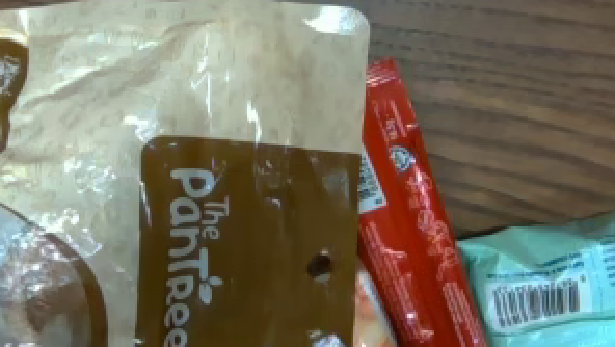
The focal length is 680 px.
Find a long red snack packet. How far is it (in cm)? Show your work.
Location: (408, 244)
Endpoints: (392, 323), (468, 294)
Apparent span = sqrt((468 - 392)**2 + (323 - 294)**2) = 81 px
Real span ~ 2.4 cm
Depth = focal length * real span / apparent span = 680 * 2.4 / 81 = 20.1 cm
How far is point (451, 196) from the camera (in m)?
0.215
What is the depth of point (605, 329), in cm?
19.6
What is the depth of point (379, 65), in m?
0.202
